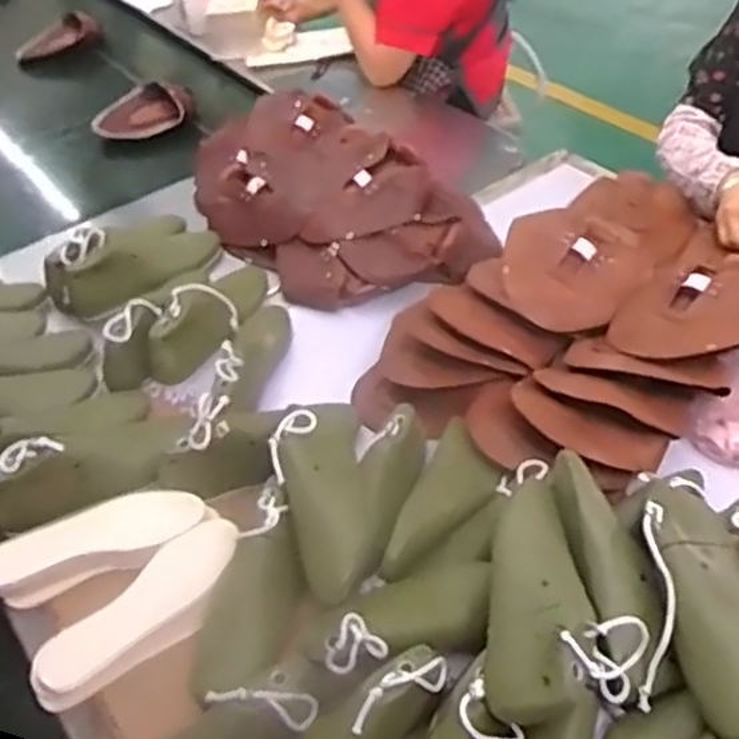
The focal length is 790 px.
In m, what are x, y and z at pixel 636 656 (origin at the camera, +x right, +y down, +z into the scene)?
(0.241, 0.259, 0.712)

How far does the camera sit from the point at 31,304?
4.060 ft

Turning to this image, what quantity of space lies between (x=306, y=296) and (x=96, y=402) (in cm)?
35.4

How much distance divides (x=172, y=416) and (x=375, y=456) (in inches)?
11.72

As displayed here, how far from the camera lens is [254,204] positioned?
1.297m

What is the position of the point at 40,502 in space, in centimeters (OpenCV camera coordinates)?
(-38.0, 15.3, 91.5)

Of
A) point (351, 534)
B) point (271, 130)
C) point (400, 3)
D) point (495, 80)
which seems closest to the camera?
point (351, 534)

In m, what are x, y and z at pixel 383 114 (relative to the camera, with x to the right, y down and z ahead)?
(0.030, -0.548, 1.698)

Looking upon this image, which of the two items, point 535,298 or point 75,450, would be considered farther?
point 535,298

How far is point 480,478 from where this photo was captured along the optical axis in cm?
88.2

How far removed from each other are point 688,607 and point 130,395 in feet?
2.350

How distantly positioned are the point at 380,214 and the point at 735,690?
80.6 cm

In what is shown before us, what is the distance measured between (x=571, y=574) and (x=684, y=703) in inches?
5.78

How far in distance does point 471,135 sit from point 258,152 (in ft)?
1.707

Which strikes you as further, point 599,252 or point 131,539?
point 599,252

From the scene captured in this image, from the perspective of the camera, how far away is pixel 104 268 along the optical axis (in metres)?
1.191

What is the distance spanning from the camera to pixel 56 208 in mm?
1720

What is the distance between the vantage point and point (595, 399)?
95.6 centimetres

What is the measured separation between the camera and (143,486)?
94.4 centimetres

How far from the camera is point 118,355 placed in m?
1.072

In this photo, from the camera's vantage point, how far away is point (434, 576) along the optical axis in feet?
2.659

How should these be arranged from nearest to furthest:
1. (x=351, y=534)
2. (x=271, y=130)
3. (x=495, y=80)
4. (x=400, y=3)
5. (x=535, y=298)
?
(x=351, y=534) → (x=535, y=298) → (x=271, y=130) → (x=400, y=3) → (x=495, y=80)
